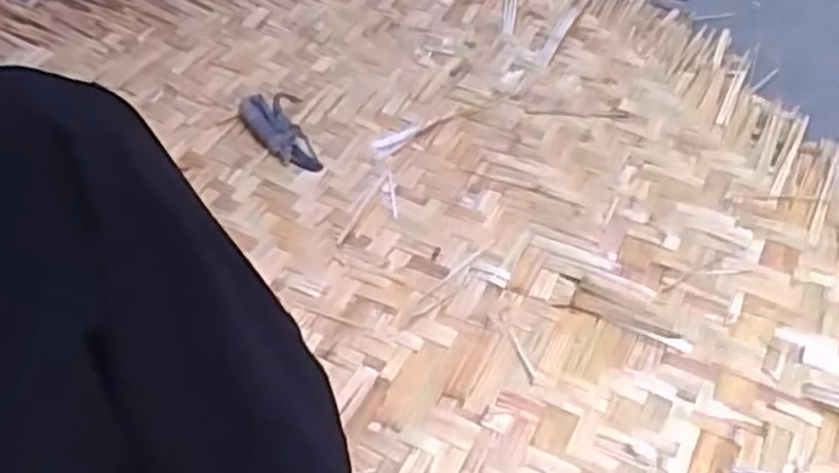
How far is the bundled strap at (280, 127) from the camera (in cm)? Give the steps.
Endpoints: (282, 92), (309, 171)
Real span: about 10.7 cm
Span in the image = sqrt((309 - 282)^2 + (171 - 92)^2) = 83 px
Focal length: about 800 px
Distance from the camera = focal length * real span / span in the image = 800 * 10.7 / 83 = 103.1 cm
